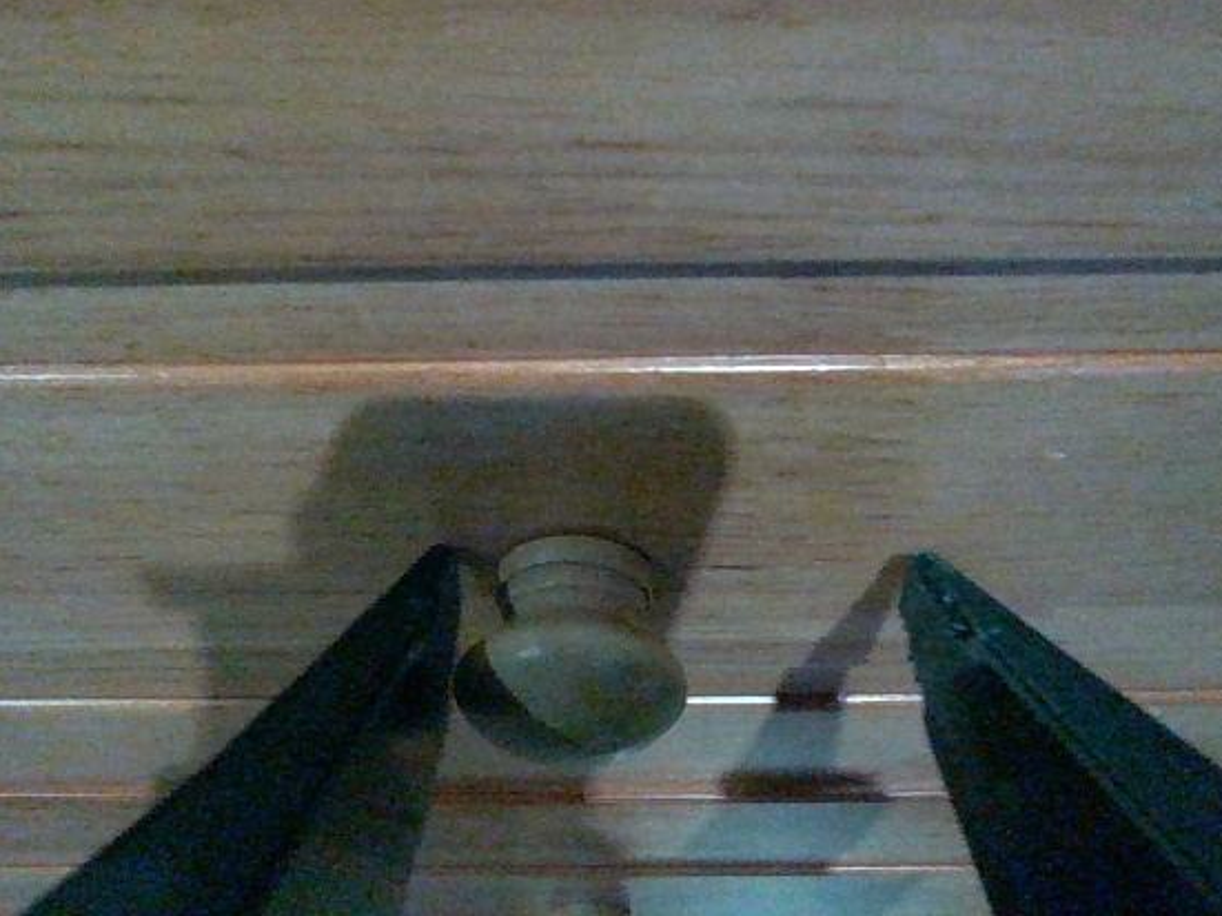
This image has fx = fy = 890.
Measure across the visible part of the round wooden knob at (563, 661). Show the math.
Physical size ≈ 2.4 cm
Edges: (535, 538), (587, 761)
Apparent size = √((587 − 535)² + (761 − 538)²) = 229 px
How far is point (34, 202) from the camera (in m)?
0.068
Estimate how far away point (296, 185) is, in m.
0.067
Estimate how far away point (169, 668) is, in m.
0.119
